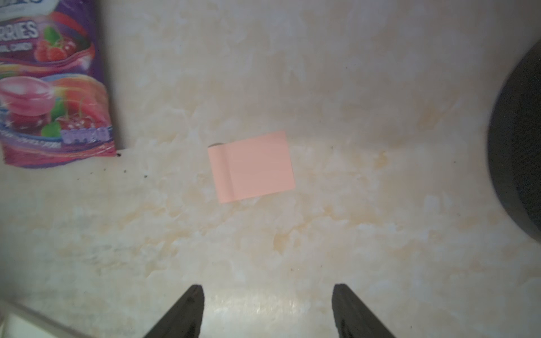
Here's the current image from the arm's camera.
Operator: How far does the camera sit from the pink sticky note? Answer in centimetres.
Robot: 18.5 cm
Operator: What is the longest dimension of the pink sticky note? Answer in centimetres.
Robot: 7.8 cm
